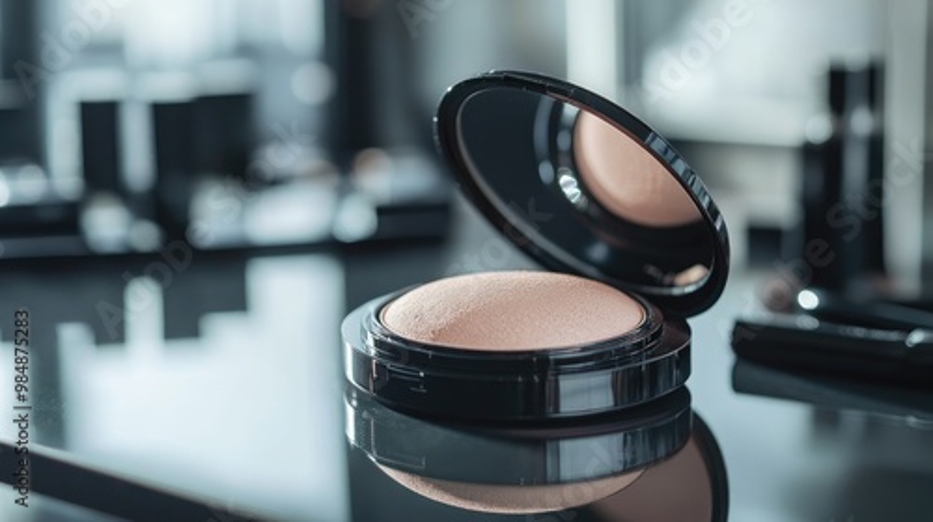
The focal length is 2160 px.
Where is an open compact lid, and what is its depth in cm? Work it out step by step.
Location: (584, 187)
Opposite edges: (446, 94), (723, 280)
Size in the image = √((723 − 446)² + (280 − 94)²) = 334 px
True size ≈ 7.7 cm
Depth = focal length × true size ÷ size in the image = 2160 × 7.7 ÷ 334 = 49.8 cm
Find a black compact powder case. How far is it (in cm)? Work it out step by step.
Location: (558, 235)
Opposite edges: (491, 418), (614, 105)
Size in the image = √((614 − 491)² + (418 − 105)²) = 336 px
True size ≈ 7.5 cm
Depth = focal length × true size ÷ size in the image = 2160 × 7.5 ÷ 336 = 48.2 cm
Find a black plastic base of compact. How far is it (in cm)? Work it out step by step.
Location: (517, 371)
Opposite edges: (346, 371), (689, 371)
Size in the image = 689 − 346 = 343 px
True size ≈ 7.1 cm
Depth = focal length × true size ÷ size in the image = 2160 × 7.1 ÷ 343 = 44.7 cm
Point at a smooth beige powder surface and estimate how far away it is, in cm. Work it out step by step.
Location: (512, 312)
Opposite edges: (383, 314), (642, 310)
Size in the image = √((642 − 383)² + (314 − 310)²) = 259 px
True size ≈ 5.5 cm
Depth = focal length × true size ÷ size in the image = 2160 × 5.5 ÷ 259 = 45.9 cm
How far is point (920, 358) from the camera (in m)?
0.480
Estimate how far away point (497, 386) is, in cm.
44.3
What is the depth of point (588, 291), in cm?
47.2
